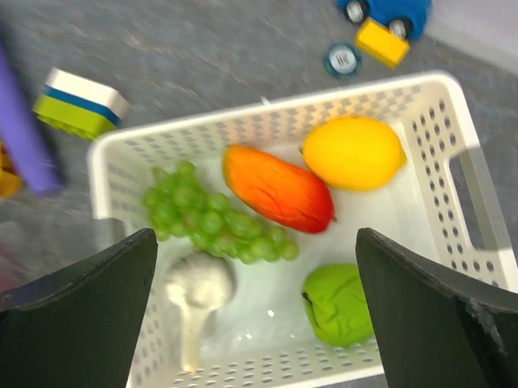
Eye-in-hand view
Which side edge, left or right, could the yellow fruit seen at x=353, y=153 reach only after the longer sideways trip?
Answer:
Left
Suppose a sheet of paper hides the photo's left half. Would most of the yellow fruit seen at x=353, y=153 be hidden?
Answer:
No
